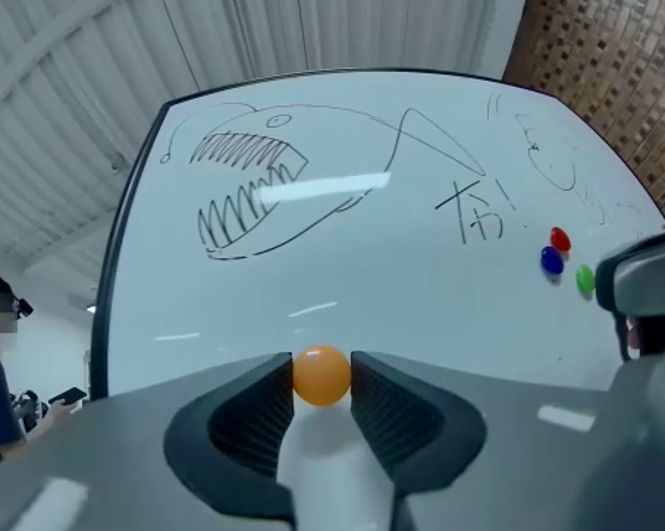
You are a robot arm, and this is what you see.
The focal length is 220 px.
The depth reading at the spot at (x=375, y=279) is 15.8 cm.
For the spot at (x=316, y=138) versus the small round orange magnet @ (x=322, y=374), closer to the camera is the small round orange magnet @ (x=322, y=374).
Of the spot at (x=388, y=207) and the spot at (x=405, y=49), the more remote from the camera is the spot at (x=405, y=49).
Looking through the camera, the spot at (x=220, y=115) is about 25.6 cm away.
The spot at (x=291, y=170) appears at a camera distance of 20.2 cm.
